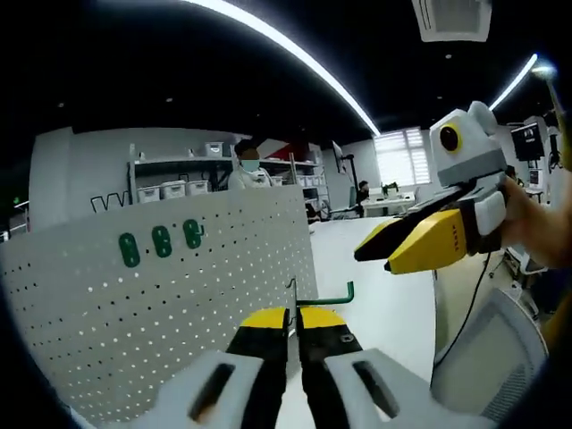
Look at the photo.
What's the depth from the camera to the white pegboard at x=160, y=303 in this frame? Around 20.0 cm
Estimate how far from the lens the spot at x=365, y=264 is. Around 77.3 cm
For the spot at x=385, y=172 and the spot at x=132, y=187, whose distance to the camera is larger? The spot at x=385, y=172
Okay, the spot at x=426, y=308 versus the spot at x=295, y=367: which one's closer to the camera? The spot at x=295, y=367
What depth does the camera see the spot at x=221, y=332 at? Around 27.2 cm
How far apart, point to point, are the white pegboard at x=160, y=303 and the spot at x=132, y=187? Around 195.7 cm
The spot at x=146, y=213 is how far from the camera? Around 19.9 cm
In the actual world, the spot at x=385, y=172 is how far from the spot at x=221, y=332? Around 593.8 cm
